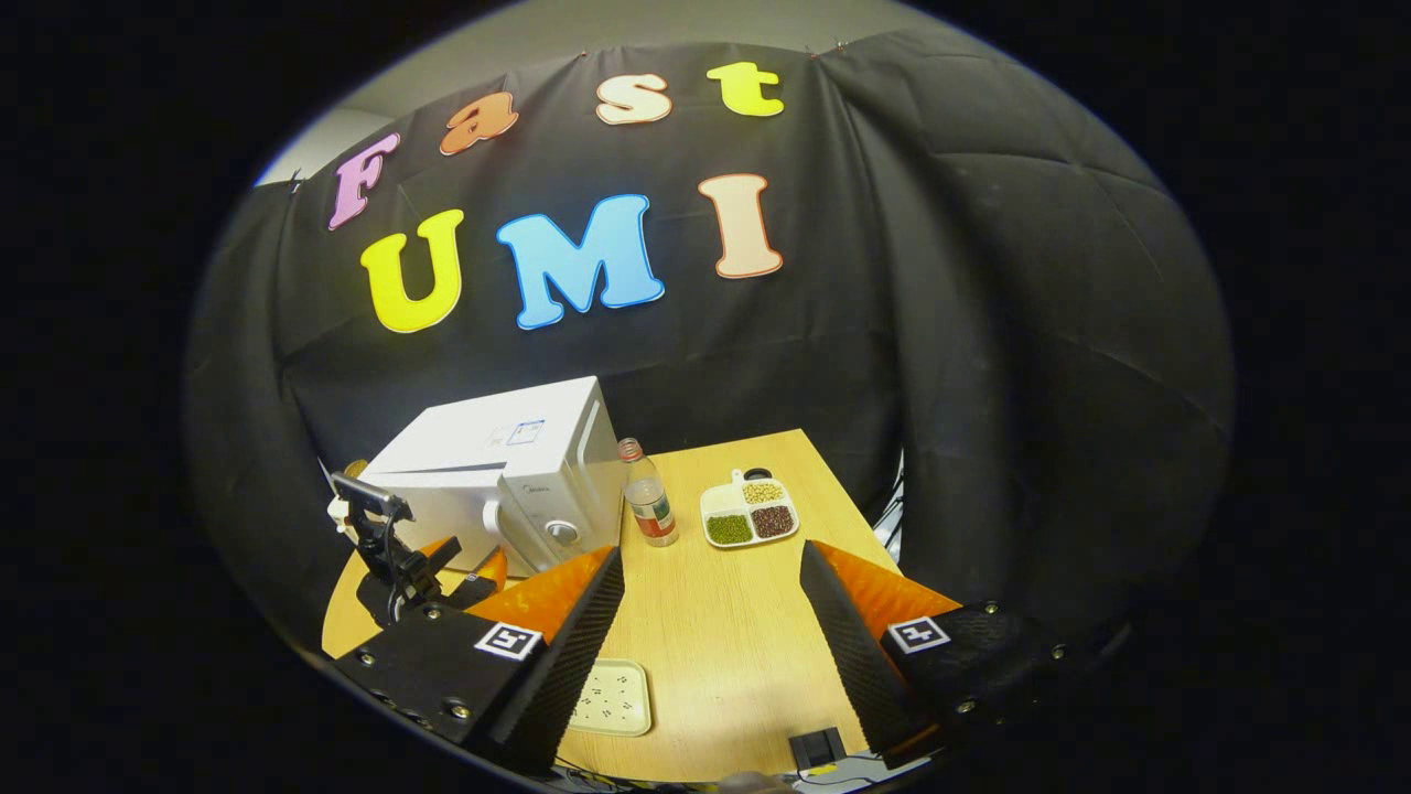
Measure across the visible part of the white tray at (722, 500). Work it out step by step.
True size ≈ 15.7 cm
Opposite edges: (701, 515), (790, 498)
Size in the image = √((790 - 701)² + (515 - 498)²) = 91 px
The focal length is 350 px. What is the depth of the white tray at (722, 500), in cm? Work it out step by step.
Distance from the camera = focal length · true size / size in the image = 350 · 15.7 / 91 = 60.4 cm
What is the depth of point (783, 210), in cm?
72.0
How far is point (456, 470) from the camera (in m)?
0.378
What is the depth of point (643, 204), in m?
0.672
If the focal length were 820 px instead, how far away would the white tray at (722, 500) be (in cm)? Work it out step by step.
Distance from the camera = focal length · true size / size in the image = 820 · 15.7 / 91 = 141.5 cm
